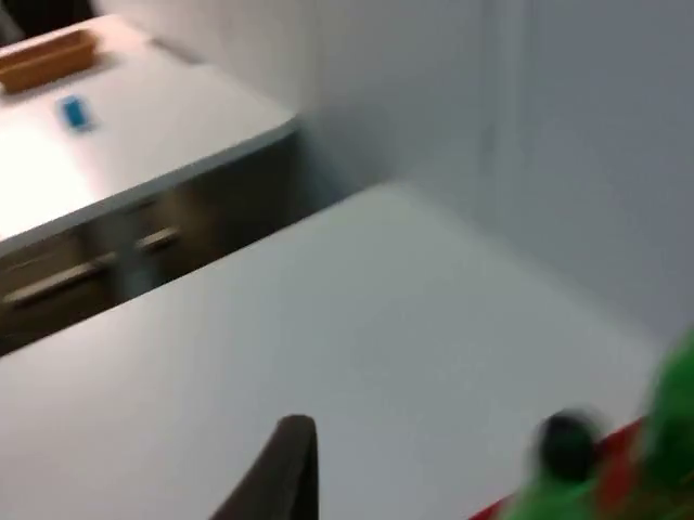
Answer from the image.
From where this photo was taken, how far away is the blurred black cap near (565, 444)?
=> Maybe 0.322 m.
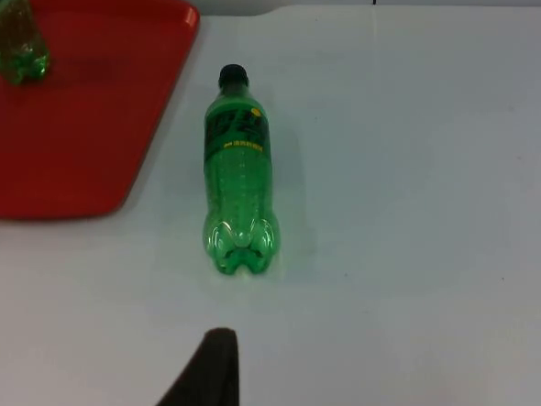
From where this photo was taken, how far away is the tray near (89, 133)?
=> Maybe 0.574 m.
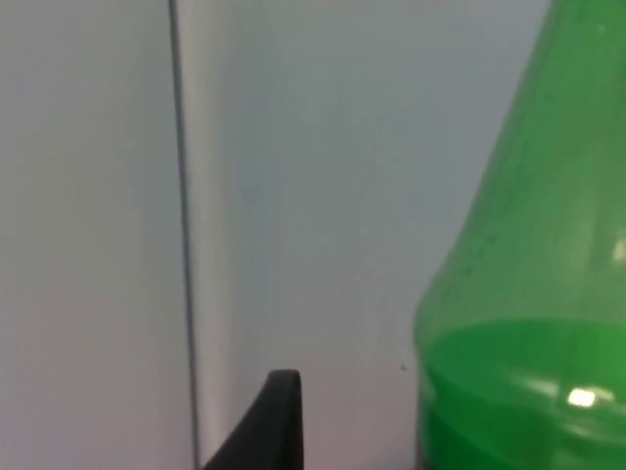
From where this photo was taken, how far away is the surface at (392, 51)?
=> Maybe 0.250 m.
